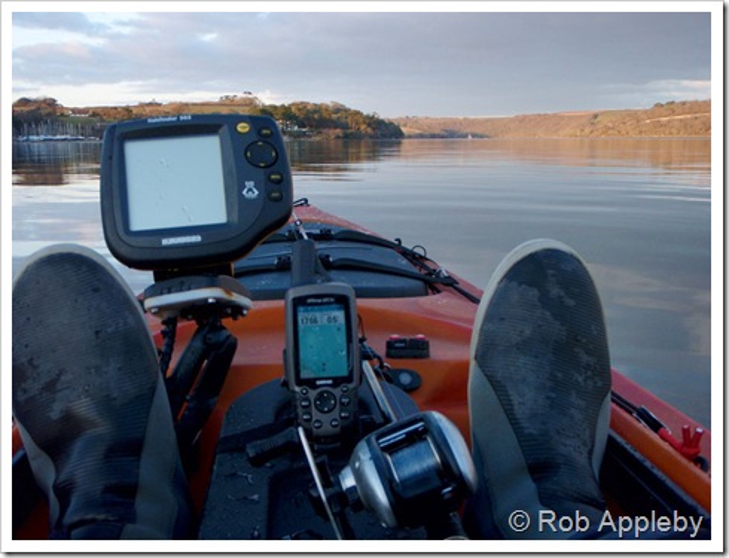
The camera sees the point at <432, 472> at a depth of 71.4 cm.
Of the point at <658, 380> and the orange kayak, the camera is closer to the orange kayak.
The orange kayak at <429, 378> and the shoe at <539, 395> sit about 11.6 cm from each other.
Seen from the camera, the shoe at <539, 395> lies at a depth of 94.4 cm.
Measured in 3D, the distance from the point at <432, 472> to the point at <162, 247> is 27.0 cm.
Relative to the camera, the point at <119, 354> sits at a depth of 90.7 cm.
The point at <162, 247> sits 84.2 cm from the camera.
